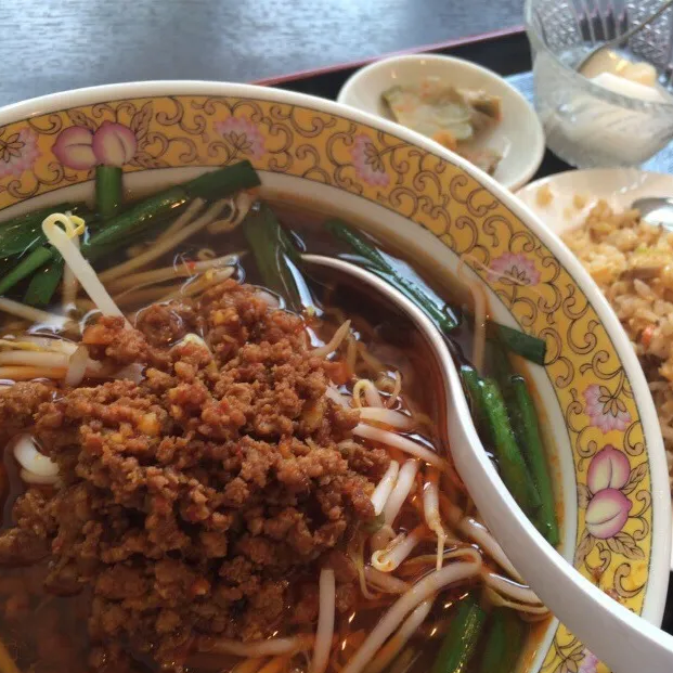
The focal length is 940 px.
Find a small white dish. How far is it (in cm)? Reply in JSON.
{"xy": [462, 75], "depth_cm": 39.5}
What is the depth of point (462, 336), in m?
0.283
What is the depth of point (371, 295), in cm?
29.0
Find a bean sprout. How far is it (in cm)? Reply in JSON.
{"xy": [434, 512], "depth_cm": 25.3}
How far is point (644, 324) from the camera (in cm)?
33.5
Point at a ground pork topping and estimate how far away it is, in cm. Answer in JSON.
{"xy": [192, 477], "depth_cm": 21.2}
